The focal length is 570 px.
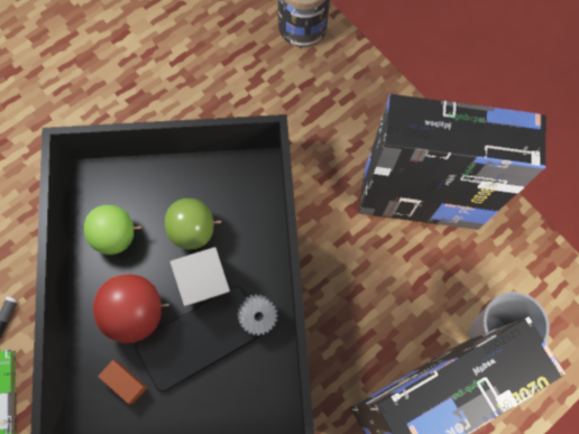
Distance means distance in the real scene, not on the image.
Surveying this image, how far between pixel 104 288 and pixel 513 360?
1.453 feet

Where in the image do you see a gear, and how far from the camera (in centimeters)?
(262, 320), 68.0 centimeters

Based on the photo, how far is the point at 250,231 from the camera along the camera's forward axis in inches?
29.63

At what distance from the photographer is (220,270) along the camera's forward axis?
0.667 m

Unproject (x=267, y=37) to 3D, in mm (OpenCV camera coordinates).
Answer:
(-32, -261, 855)

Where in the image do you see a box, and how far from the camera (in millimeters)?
(450, 160), 583 millimeters

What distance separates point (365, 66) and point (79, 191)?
1.428 feet

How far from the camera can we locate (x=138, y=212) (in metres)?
0.760

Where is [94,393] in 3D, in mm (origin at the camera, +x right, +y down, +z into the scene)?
(-235, 213, 683)

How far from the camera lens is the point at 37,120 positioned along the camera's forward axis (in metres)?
0.806

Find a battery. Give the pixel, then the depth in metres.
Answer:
(3, 317), 0.702 metres

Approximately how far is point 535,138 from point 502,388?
0.255 m

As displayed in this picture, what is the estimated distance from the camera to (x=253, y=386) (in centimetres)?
68.7

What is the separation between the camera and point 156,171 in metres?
0.780

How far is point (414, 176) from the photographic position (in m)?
0.630

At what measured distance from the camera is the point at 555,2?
190.6 cm

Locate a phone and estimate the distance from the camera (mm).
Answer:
(194,340), 697 mm

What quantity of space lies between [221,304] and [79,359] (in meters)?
0.184
